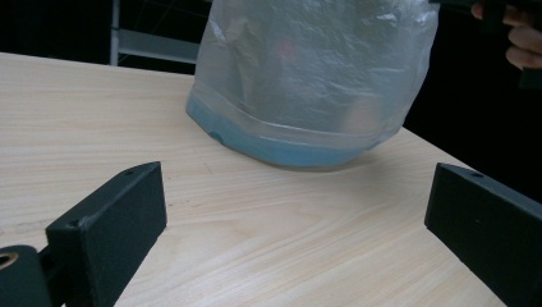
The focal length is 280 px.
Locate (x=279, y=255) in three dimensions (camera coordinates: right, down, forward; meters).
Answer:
(0.006, 0.078, 0.213)

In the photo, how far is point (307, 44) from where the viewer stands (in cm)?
26.6

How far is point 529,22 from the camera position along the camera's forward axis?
0.259m

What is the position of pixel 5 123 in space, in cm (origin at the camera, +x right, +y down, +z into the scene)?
(-23.5, -2.7, 24.4)

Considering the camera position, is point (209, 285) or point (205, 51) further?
point (205, 51)

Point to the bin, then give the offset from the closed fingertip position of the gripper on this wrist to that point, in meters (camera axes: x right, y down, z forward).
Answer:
[307, 83], offset (0.027, -0.078, 0.168)

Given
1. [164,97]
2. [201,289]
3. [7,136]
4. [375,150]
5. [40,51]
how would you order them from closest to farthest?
[201,289] < [7,136] < [164,97] < [375,150] < [40,51]

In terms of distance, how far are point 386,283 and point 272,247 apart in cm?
9.6

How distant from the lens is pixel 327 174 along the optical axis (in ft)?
1.129

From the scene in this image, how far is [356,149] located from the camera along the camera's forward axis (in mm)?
340

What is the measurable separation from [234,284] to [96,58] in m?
2.257

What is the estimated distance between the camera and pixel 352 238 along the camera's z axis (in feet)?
0.836

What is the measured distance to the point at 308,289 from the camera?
7.64 inches

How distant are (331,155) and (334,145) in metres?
0.015

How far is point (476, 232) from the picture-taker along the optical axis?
0.227 feet

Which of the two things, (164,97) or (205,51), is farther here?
(164,97)

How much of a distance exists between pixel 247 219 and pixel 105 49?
2.189m

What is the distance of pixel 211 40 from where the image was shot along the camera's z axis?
309mm
